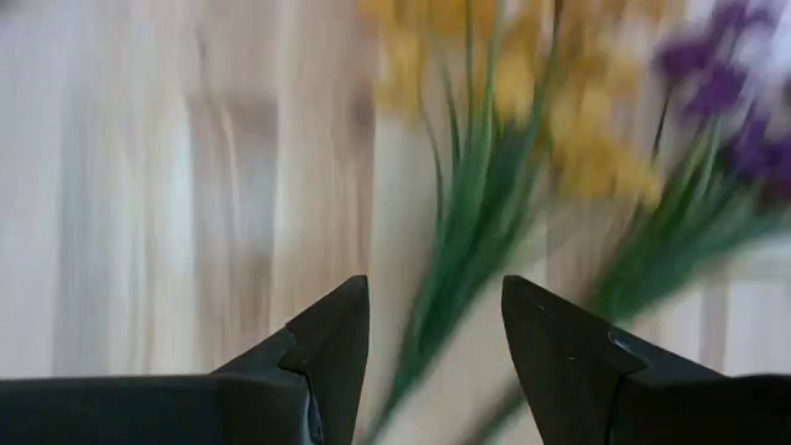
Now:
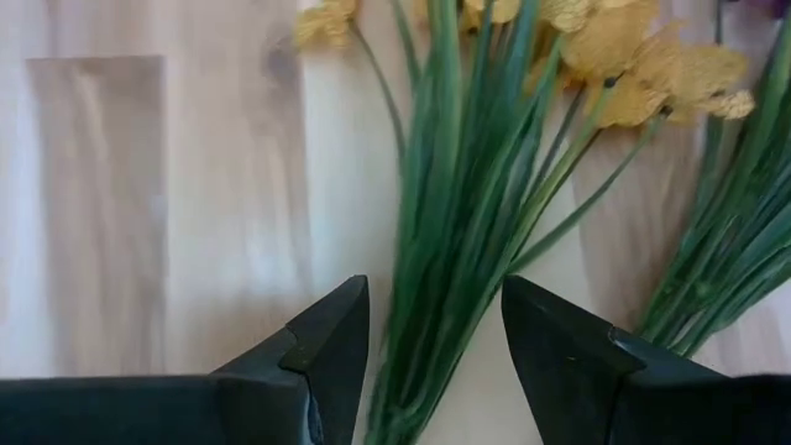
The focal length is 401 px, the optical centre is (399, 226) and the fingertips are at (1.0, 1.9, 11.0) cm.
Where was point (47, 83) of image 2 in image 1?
[198, 112]
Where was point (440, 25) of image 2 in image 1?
[481, 109]
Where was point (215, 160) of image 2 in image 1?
[311, 181]
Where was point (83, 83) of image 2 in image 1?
[225, 116]
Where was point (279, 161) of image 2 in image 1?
[354, 188]
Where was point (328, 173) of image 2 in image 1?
[386, 201]
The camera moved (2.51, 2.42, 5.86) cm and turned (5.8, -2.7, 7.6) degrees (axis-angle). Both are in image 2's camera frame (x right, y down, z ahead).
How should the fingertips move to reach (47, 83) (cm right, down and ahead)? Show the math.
In image 1: (198, 112)
Lens distortion: small
With the camera's turn undone = (198, 112) rotated by (-5.8, 2.7, -7.6) degrees = (215, 182)
Parallax in x = 215 - 47 = 168 px
Pixels from centre = 215 - 399 = -184 px
Depth = (focal length * move right - pixels from centre * move ahead) / parallax = (401 * 2.51 - (-184) * 5.86) / 168 = (1006.51 - (-1078.24)) / 168 = 2084.75 / 168 = 12.4 cm
Right of the camera = (x - centre x) * depth / focal length = (47 - 399) * 12.4 / 401 = -10.9 cm
Down from the camera = (y - centre y) * depth / focal length = (83 - 226) * 12.4 / 401 = -4.4 cm
Offset = (right, down, depth) - fingertips = (-10.9, -4.4, 12.4) - (1.0, 1.9, 11.0) = (-11.9, -6.3, 1.4) cm
Would the fingertips close on that exact spot? no
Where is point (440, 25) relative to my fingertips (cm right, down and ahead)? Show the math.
In image 1: (481, 109)
Lens distortion: small
With the camera's turn undone = (481, 109) rotated by (-5.8, 2.7, -7.6) degrees = (485, 140)
Parallax in y = 140 - 25 = 115 px
Pixels from centre = 140 - 226 = -86 px
Depth = (focal length * move down - pixels from centre * move ahead) / parallax = (401 * 2.42 - (-86) * 5.86) / 115 = (970.42 - (-503.96)) / 115 = 1474.38 / 115 = 12.8 cm
Right of the camera = (x - centre x) * depth / focal length = (440 - 399) * 12.8 / 401 = 1.3 cm
Down from the camera = (y - centre y) * depth / focal length = (25 - 226) * 12.8 / 401 = -6.4 cm
Offset = (right, down, depth) - fingertips = (1.3, -6.4, 12.8) - (1.0, 1.9, 11.0) = (0.3, -8.3, 1.8) cm
Would the fingertips close on that exact spot? no
